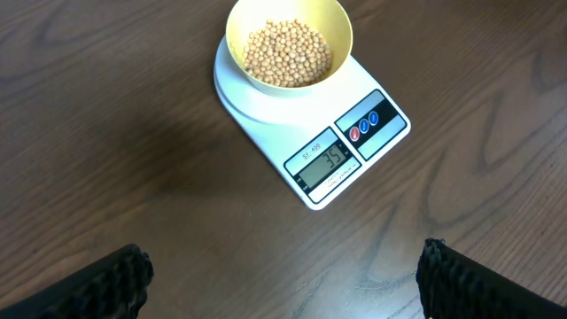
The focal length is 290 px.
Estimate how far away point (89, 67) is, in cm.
34.2
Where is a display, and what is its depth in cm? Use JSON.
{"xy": [331, 158], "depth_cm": 30.6}
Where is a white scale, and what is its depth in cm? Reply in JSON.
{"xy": [323, 133], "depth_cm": 31.0}
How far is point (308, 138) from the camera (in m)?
0.307
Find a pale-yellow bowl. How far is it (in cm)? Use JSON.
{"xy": [322, 13], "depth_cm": 29.7}
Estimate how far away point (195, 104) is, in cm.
33.5
